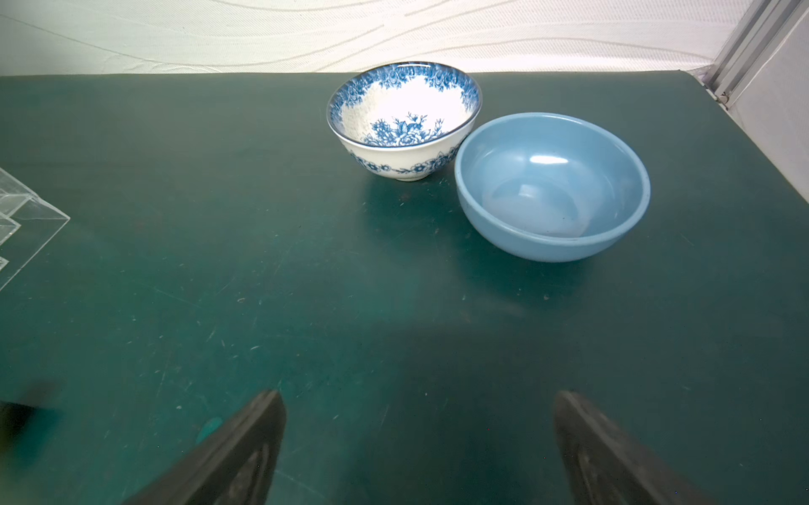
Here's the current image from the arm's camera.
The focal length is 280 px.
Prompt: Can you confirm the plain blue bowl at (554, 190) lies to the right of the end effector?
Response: yep

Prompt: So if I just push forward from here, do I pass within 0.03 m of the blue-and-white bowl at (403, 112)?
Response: nope

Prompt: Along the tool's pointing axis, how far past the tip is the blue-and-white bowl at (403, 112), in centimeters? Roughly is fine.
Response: ~23 cm

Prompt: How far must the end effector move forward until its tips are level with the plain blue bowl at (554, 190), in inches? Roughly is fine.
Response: ~6 in

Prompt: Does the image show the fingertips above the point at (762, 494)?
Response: yep

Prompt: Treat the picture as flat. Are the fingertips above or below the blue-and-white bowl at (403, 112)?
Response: below

